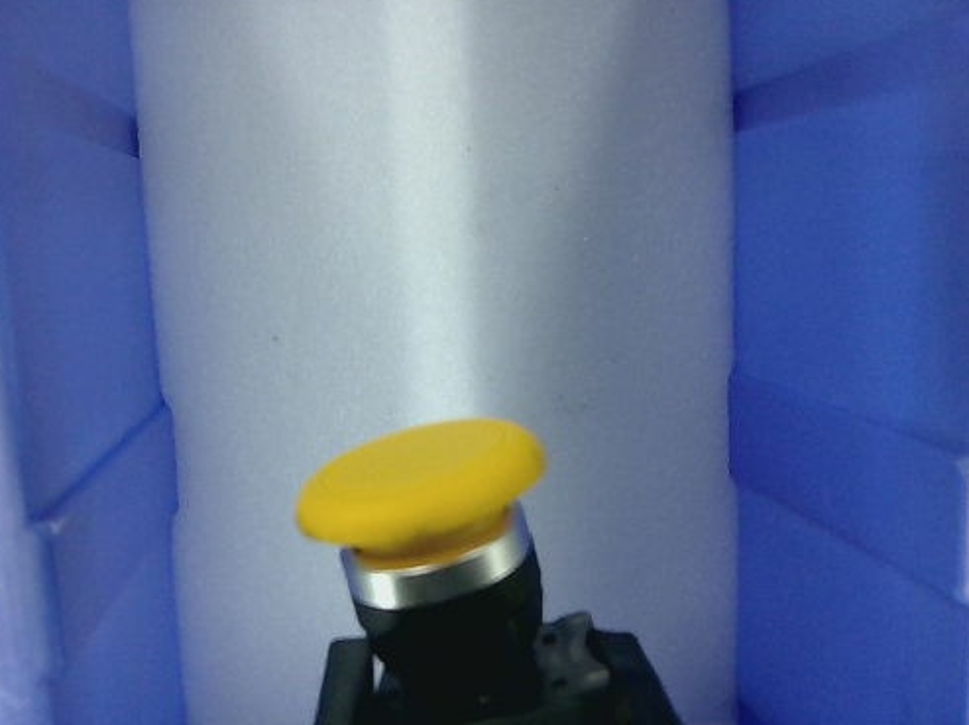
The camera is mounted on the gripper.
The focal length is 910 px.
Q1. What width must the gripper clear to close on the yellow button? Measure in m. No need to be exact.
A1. 0.04 m.

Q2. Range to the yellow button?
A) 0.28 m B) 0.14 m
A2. B

